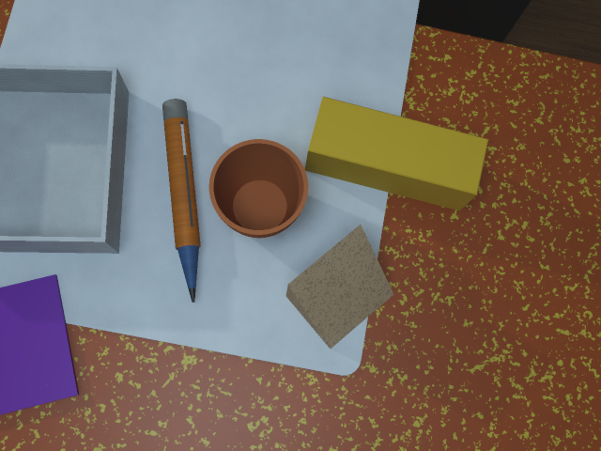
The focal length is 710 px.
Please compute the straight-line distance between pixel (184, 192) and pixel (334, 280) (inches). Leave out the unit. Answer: 4.9
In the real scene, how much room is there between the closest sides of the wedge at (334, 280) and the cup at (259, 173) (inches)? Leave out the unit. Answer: 1.2
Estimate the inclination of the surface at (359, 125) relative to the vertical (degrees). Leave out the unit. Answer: 90
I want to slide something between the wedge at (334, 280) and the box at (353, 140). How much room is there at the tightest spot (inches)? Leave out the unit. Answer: 1.7
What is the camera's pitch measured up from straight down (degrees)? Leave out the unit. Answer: 13
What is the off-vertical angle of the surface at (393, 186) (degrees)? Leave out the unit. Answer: 0
